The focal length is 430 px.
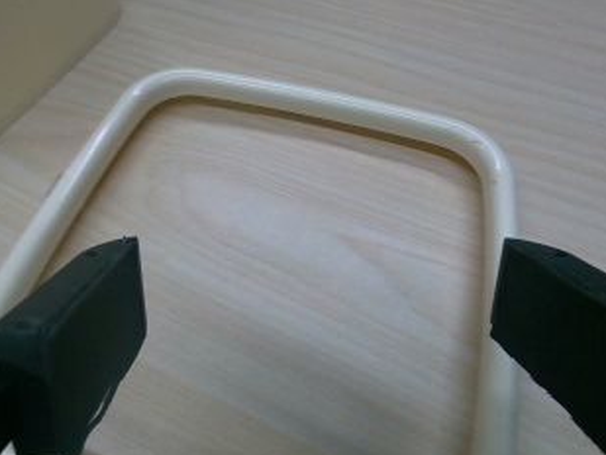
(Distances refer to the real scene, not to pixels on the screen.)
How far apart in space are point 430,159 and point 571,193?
56 millimetres

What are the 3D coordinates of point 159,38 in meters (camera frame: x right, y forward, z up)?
(-0.074, 0.217, 0.098)

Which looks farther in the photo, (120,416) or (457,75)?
(457,75)

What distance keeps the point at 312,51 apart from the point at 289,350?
5.85 inches

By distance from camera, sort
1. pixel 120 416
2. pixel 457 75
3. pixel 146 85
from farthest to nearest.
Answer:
pixel 457 75, pixel 146 85, pixel 120 416

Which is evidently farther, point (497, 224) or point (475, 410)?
point (497, 224)

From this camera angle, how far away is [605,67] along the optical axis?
21.4 cm

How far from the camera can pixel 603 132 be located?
19.2 cm

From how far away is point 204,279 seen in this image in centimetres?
14.9

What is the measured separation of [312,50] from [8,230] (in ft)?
0.521

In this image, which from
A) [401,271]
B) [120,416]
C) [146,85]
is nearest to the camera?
[120,416]

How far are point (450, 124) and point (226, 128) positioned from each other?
93 millimetres

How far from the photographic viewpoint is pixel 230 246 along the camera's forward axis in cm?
15.6

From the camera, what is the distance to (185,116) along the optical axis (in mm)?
188

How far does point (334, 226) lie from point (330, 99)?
5.7 centimetres

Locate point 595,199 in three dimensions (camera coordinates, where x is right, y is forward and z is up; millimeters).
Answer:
(115, 173, 11)

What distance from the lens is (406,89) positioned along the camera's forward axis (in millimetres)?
202

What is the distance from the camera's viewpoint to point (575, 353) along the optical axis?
7.3cm

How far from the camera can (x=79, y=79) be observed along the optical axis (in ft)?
0.653

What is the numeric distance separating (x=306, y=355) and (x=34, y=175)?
0.132 m

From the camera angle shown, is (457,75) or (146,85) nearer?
(146,85)

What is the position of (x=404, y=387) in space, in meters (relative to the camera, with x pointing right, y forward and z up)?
(0.032, 0.134, -0.050)

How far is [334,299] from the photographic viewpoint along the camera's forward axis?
148 millimetres
